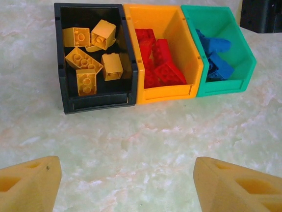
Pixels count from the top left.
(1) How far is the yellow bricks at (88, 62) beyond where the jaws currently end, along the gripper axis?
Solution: 27.7cm
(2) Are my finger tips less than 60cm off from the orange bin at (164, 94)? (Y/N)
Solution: Y
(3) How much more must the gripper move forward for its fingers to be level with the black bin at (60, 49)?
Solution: 21.6cm
